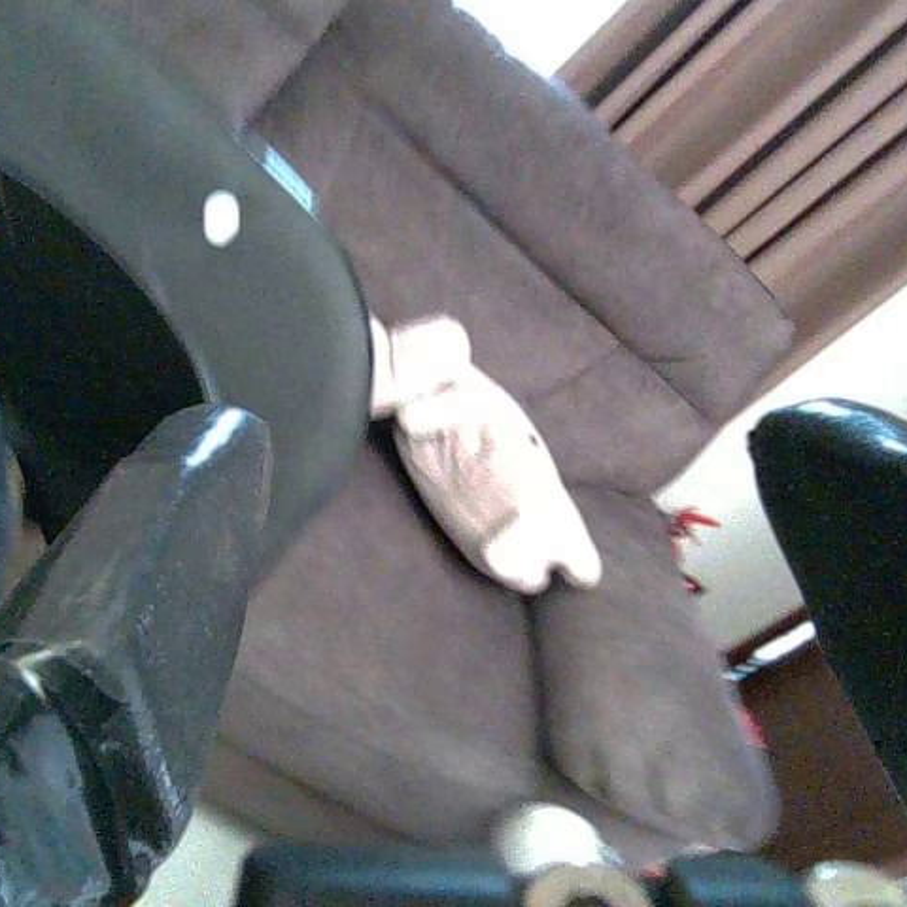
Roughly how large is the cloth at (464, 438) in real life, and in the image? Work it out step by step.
Actual size ≈ 36.5 cm
Opposite edges: (399, 325), (548, 582)
Apparent size = √((548 - 399)² + (582 - 325)²) = 297 px
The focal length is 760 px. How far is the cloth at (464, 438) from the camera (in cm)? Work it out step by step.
Depth = focal length × actual size / apparent size = 760 × 36.5 / 297 = 93.4 cm
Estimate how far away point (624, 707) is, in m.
0.823
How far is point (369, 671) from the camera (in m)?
0.753
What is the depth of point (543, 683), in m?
0.870
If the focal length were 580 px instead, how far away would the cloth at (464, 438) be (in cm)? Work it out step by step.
Depth = focal length × actual size / apparent size = 580 × 36.5 / 297 = 71.3 cm
